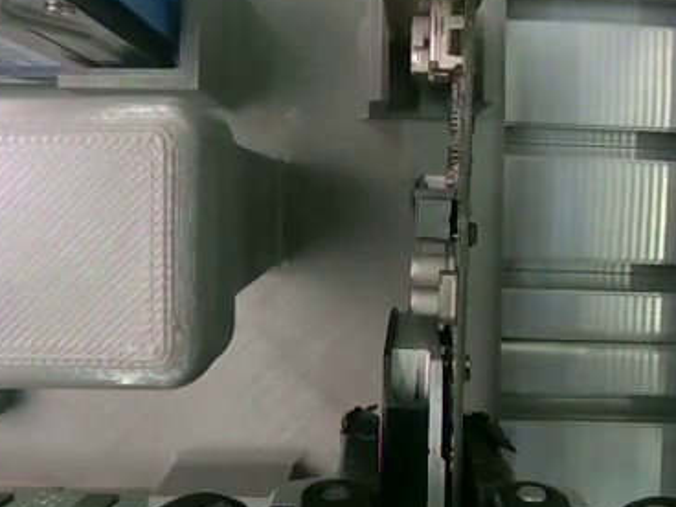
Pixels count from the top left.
**Question:** Using depth, how far is pixel (594, 496) from pixel (326, 489)? I need it in m.
**Answer:** 0.141 metres

**Question:** Compare the depth of pixel (594, 496) and pixel (326, 489); which is closer to the camera?
**Answer:** pixel (326, 489)

**Question:** Estimate how far from the lens pixel (403, 56) is. I need it in m.
**Answer:** 0.170 metres

**Question:** Pixel (8, 342) vs pixel (292, 78): is the first one nearer the camera? Write 1 for yes and 0 for no.
**Answer:** 1

**Question:** In the actual world, pixel (649, 59) is how far from pixel (292, 78)? I need it in m.
**Answer:** 0.106 metres

**Question:** Say the depth of pixel (175, 26). I need it in m.
**Answer:** 0.168 metres

**Question:** How far into the scene is pixel (649, 59), counting from the camera? I need it in m.
**Answer:** 0.207 metres

**Question:** need distance pixel (8, 342) to pixel (175, 26)
I need it in m.
**Answer:** 0.116 metres

